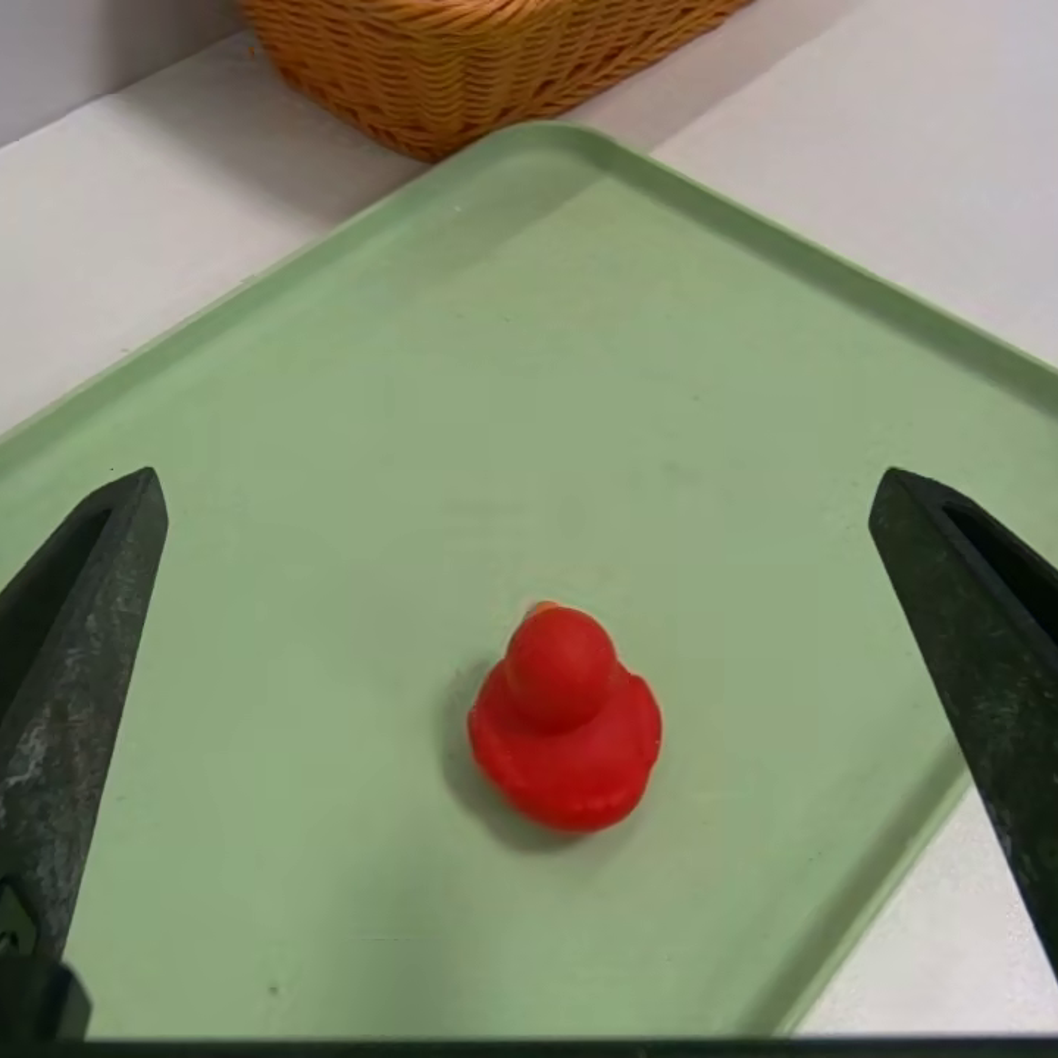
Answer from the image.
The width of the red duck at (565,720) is 0.044 m.
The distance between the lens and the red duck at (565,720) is 0.217 m.
